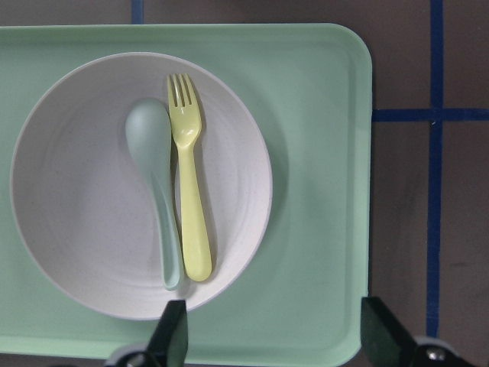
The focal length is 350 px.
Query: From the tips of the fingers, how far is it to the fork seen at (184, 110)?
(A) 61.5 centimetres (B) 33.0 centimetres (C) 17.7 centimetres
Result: C
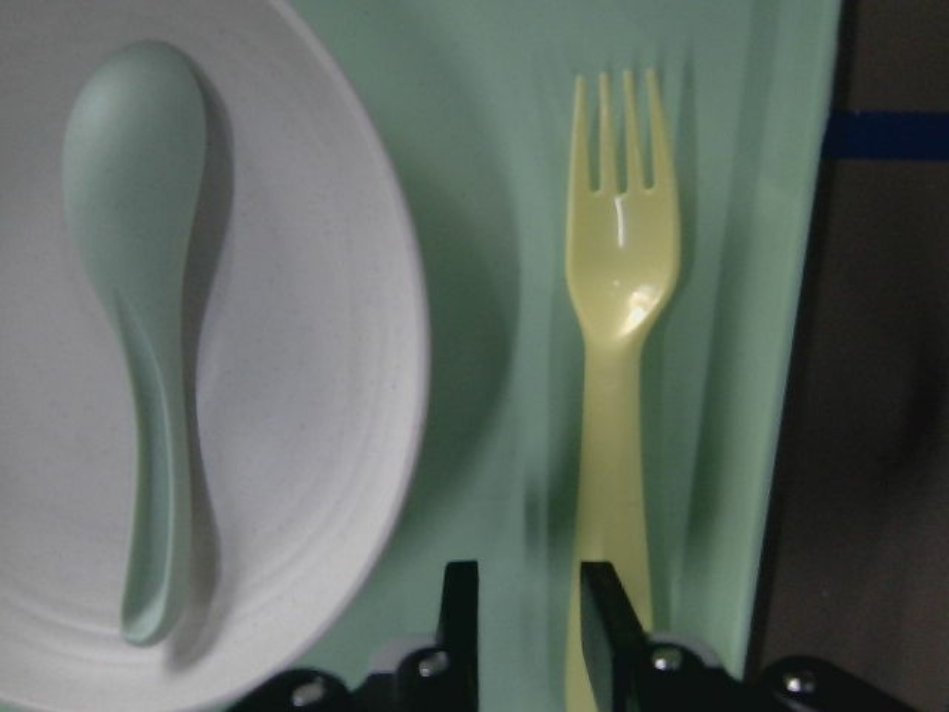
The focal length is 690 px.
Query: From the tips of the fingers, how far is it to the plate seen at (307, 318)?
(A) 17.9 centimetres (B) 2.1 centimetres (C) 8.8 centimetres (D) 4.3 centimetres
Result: C
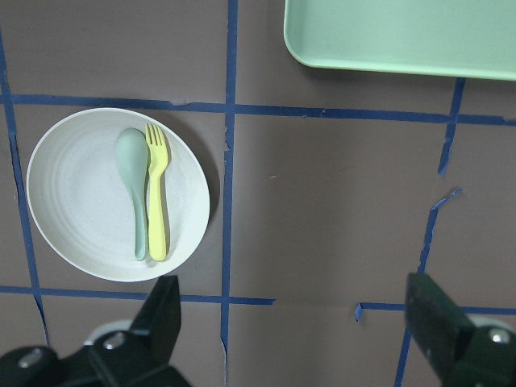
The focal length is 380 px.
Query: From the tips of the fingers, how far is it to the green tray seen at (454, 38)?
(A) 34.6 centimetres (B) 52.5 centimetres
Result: A
